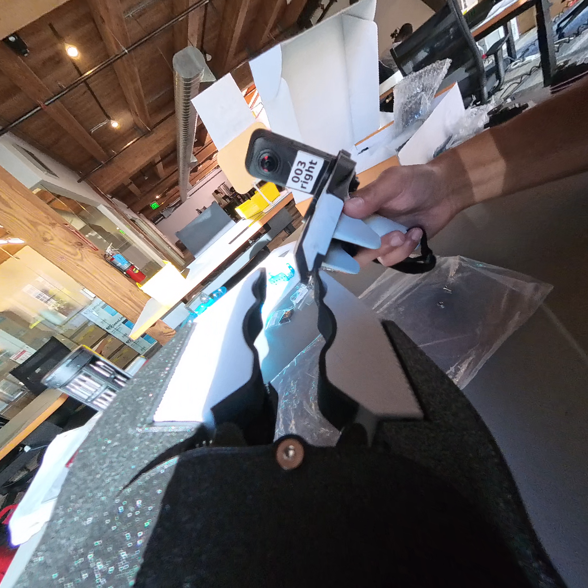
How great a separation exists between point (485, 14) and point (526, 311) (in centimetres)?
293.9

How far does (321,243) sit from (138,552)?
155 mm

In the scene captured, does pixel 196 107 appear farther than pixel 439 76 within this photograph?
Yes

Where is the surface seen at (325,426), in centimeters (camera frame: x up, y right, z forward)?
(-12.5, 2.9, 23.4)

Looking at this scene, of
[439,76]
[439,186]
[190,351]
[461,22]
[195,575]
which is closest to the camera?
[195,575]

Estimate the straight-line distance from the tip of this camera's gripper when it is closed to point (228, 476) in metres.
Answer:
0.117

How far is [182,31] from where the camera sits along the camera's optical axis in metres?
3.848

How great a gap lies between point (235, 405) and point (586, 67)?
0.640m

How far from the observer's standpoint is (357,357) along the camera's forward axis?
0.259ft

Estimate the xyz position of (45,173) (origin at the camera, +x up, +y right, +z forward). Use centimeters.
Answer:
(162.9, -335.9, 333.4)

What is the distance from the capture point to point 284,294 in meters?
0.492

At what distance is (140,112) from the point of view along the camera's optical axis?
463.6 centimetres

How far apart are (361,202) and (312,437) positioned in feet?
0.707

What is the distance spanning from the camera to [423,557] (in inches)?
1.54

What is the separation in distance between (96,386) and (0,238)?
189.75 inches

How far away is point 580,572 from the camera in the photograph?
0.355 feet

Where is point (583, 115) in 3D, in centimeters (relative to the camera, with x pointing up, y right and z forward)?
(15.0, 24.3, 20.7)

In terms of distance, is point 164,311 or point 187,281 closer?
point 164,311

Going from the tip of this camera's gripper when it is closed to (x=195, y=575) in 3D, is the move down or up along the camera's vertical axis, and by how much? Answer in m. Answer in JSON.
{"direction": "down", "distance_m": 0.057}

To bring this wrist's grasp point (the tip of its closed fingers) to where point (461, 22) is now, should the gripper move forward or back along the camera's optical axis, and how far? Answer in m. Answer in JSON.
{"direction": "forward", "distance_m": 1.320}

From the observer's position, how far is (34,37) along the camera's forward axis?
8.722 ft

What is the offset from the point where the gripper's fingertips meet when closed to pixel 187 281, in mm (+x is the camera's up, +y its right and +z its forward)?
(52, -586, 1201)

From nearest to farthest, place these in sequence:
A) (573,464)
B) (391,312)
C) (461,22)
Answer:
(573,464) → (391,312) → (461,22)

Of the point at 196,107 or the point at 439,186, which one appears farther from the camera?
the point at 196,107

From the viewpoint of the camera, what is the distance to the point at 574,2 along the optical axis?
2796mm

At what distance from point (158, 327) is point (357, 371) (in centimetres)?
278.7

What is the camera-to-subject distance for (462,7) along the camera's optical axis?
3.681 metres
